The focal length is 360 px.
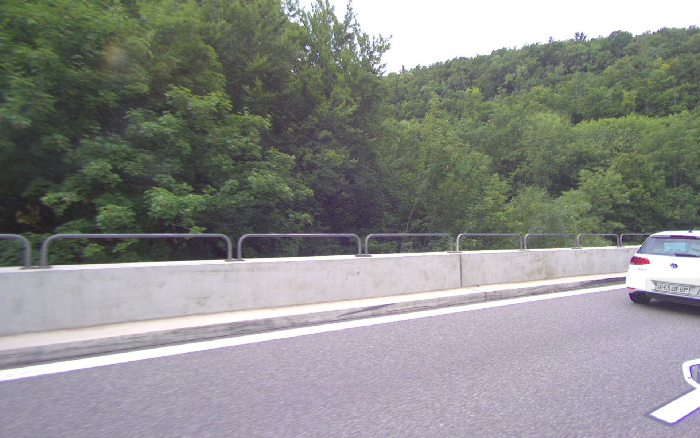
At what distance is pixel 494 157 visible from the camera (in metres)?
60.0

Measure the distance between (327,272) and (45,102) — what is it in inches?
228

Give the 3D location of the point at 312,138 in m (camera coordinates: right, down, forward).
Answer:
(-1.66, -3.30, 14.89)

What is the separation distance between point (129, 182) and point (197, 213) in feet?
5.37

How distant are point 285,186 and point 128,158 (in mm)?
3331

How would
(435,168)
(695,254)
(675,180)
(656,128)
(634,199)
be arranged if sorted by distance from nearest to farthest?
(695,254), (435,168), (634,199), (656,128), (675,180)

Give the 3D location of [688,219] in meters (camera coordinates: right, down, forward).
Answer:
(40.83, -0.30, 43.71)

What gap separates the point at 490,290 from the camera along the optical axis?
7324 millimetres

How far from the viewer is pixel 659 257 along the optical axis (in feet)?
18.1

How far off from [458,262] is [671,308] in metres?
3.49

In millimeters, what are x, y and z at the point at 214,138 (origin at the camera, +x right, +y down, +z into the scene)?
(-3246, -1887, 8450)

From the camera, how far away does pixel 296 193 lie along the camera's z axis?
10.4 meters

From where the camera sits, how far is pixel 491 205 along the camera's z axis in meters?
13.4

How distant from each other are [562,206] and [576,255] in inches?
273

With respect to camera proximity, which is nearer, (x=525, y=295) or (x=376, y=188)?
(x=525, y=295)

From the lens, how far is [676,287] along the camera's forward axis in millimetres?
5255

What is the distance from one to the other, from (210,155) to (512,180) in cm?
6159

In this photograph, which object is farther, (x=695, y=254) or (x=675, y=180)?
(x=675, y=180)

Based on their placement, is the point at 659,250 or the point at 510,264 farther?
the point at 510,264

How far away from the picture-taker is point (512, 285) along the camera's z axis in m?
7.69

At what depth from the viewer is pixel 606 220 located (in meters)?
42.5

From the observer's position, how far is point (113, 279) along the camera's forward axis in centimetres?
464

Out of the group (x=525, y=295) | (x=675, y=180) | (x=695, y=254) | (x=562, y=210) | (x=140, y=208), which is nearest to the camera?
(x=695, y=254)
